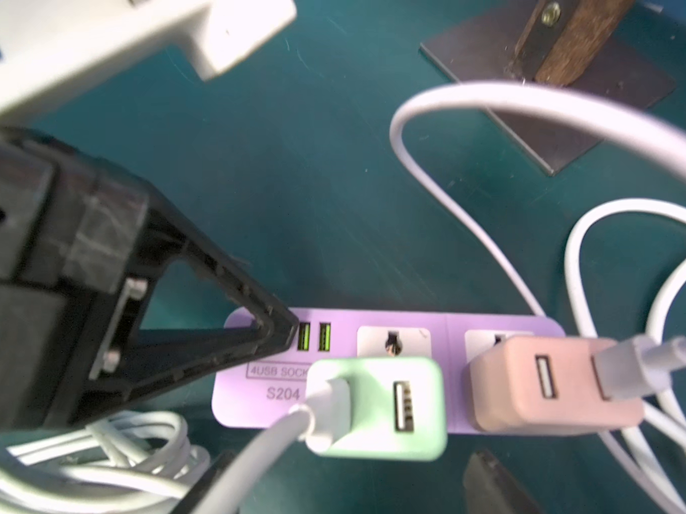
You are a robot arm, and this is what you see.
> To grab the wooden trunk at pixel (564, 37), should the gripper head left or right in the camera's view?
right
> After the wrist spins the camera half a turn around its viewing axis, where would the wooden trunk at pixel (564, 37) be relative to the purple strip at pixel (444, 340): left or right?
left
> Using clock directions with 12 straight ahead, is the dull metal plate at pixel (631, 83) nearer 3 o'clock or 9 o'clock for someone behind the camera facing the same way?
3 o'clock
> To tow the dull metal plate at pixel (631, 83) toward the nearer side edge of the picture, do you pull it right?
yes
